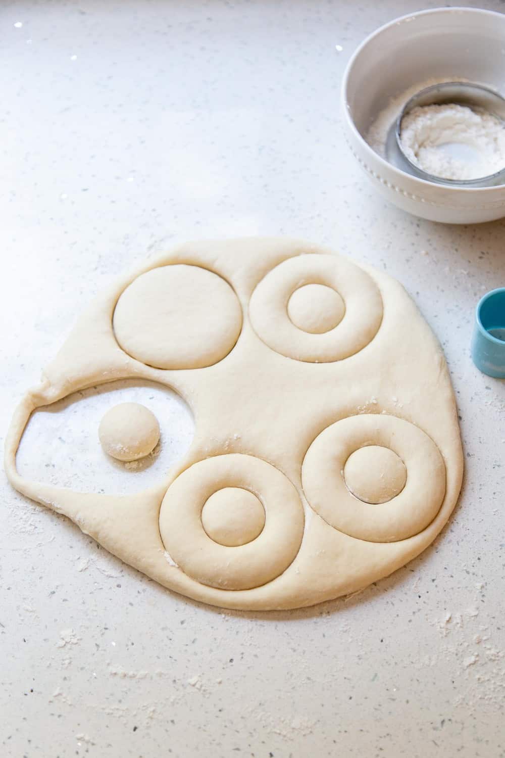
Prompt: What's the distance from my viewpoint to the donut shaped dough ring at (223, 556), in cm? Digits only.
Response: 60.8

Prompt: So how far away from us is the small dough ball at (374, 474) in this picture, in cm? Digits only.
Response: 62.4

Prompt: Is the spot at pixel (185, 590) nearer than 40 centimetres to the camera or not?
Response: no

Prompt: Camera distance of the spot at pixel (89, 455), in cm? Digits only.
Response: 65.6

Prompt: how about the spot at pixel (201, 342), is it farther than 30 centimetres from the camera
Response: yes

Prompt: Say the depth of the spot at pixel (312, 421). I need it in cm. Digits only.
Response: 64.5

